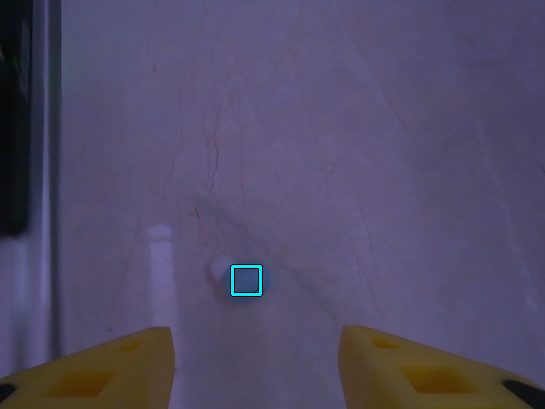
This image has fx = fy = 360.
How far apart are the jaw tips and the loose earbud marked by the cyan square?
Measured at the fingertips, my distance to the loose earbud marked by the cyan square is 0.060 m.
